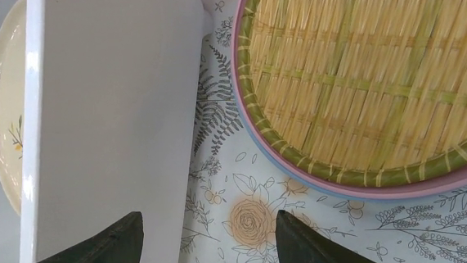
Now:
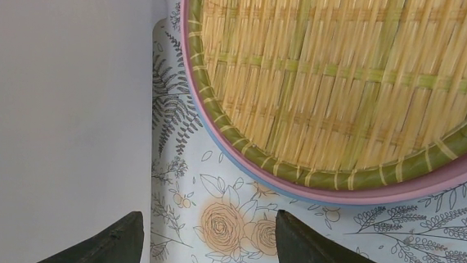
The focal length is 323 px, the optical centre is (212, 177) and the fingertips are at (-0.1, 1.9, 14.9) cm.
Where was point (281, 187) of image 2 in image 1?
[315, 183]
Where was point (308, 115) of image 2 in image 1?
[342, 122]
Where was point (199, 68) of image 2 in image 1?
[245, 77]
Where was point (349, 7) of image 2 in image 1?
[383, 34]
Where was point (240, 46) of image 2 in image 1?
[284, 60]
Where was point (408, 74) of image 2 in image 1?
[432, 91]
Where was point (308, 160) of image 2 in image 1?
[340, 161]
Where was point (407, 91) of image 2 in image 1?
[431, 105]
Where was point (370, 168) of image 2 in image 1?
[395, 168]
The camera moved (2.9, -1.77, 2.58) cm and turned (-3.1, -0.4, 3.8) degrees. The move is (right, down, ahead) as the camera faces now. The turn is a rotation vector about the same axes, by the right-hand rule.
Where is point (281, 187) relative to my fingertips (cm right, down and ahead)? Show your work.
In image 1: (315, 183)
Lens distortion: small
With the camera's turn undone = (315, 183) rotated by (3.1, 0.4, -3.8) degrees = (317, 159)
Parallax in x = 317 - 281 = 36 px
Pixels from centre = 317 - 212 = 105 px
Depth = (focal length * move right - pixels from centre * move ahead) / parallax = (323 * 2.9 - 105 * 2.58) / 36 = (936.7 - 270.9) / 36 = 665.8 / 36 = 18.5 cm
Right of the camera = (x - centre x) * depth / focal length = (281 - 212) * 18.5 / 323 = 4.0 cm
Down from the camera = (y - centre y) * depth / focal length = (187 - 177) * 18.5 / 323 = 0.6 cm
From the fingertips = (right, down, depth) - fingertips = (4.0, 0.6, 18.5) - (-0.1, 1.9, 14.9) = (4.1, -1.3, 3.6) cm
If I closed now, would that point be between the fingertips? no
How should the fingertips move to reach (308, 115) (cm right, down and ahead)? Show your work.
In image 1: (342, 122)
Lens distortion: small
With the camera's turn undone = (342, 122) rotated by (3.1, 0.4, -3.8) degrees = (342, 95)
Parallax in x = 342 - 308 = 34 px
Pixels from centre = 342 - 212 = 130 px
Depth = (focal length * move right - pixels from centre * move ahead) / parallax = (323 * 2.9 - 130 * 2.58) / 34 = (936.7 - 335.4) / 34 = 601.3 / 34 = 17.7 cm
Right of the camera = (x - centre x) * depth / focal length = (308 - 212) * 17.7 / 323 = 5.3 cm
Down from the camera = (y - centre y) * depth / focal length = (115 - 177) * 17.7 / 323 = -3.4 cm
From the fingertips = (right, down, depth) - fingertips = (5.3, -3.4, 17.7) - (-0.1, 1.9, 14.9) = (5.4, -5.3, 2.8) cm
If I closed now, would that point be between the fingertips? no
